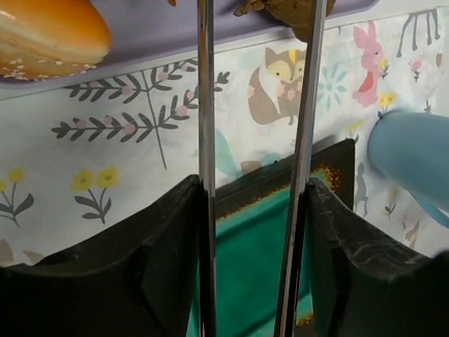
| gripper advance needed to reach the tray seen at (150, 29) (millimeters) | 112 |
| gripper advance needed to reach the cup (millimeters) | 119 |
| gripper advance needed to reach the bread seen at (15, 26) (millimeters) | 42 |
| the tray horizontal offset from tool tip (millimeters; positive means right) | -62 |
| distance, fingertips to the thin silver utensil seen at (291, 265) (millimeters) | 32 |
| the cup lateral offset from the jaws (millimeters; count right as positive) | 153 |
| the bread seen at (15, 26) offset from gripper (L/R) (millimeters; positive means right) | -87 |
